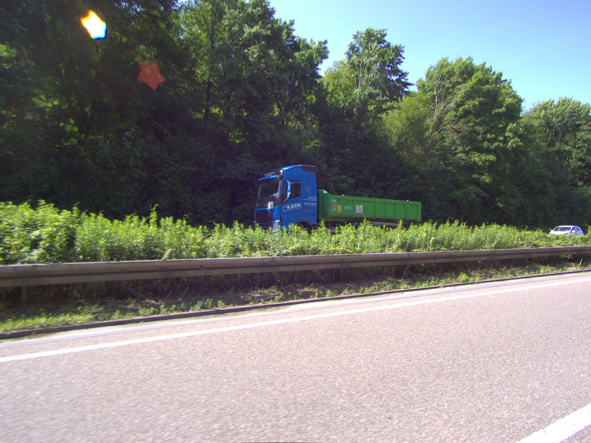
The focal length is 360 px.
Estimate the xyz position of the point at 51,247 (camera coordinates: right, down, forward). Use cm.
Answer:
(-401, 40, 582)

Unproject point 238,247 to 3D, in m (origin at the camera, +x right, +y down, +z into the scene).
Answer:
(-1.23, 0.54, 7.78)

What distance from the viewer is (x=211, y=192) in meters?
24.1

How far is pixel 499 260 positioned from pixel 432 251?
4741mm

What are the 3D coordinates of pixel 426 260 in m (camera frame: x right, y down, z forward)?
(3.55, 1.02, 10.04)

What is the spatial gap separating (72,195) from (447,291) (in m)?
19.8

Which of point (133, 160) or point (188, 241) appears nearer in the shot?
point (188, 241)

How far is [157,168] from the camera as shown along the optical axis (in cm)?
2260

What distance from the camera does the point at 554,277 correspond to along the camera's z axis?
11160mm

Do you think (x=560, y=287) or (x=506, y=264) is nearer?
(x=560, y=287)

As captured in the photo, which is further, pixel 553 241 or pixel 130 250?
pixel 553 241

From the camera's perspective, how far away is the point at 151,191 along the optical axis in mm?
22606

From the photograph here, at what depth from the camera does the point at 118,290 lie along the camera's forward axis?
6489 millimetres

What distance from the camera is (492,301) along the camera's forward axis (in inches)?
287

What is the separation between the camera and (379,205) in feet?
63.8

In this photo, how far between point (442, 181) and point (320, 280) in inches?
1308

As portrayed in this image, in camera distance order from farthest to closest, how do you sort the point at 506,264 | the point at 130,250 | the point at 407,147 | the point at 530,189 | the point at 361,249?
the point at 530,189 → the point at 407,147 → the point at 506,264 → the point at 361,249 → the point at 130,250

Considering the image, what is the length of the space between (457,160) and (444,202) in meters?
4.72

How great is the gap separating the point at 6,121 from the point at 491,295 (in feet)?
78.0

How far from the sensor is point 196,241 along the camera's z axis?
7169 millimetres

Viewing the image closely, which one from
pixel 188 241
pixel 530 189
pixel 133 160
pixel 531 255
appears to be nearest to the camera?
pixel 188 241

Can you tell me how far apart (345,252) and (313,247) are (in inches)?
35.9

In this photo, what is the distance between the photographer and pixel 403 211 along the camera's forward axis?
20454 mm
